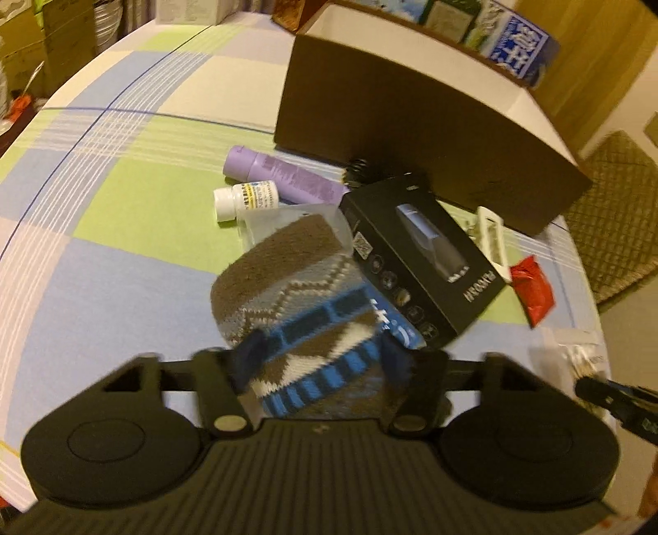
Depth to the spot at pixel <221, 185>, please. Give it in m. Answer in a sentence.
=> Looking through the camera, the spot at pixel <221, 185> is about 0.23 m away.
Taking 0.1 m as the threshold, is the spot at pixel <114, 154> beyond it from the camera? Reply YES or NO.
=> YES
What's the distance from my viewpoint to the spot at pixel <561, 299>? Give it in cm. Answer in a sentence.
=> Along the camera's viewing axis, the spot at pixel <561, 299> is 27 cm out.
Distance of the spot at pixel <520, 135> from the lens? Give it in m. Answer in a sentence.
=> Looking through the camera, the spot at pixel <520, 135> is about 0.20 m away.
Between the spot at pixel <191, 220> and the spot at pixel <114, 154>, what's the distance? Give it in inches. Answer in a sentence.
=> Between the spot at pixel <191, 220> and the spot at pixel <114, 154>, the distance is 4 in.
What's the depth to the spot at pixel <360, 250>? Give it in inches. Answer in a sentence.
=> The spot at pixel <360, 250> sits 8 in from the camera.
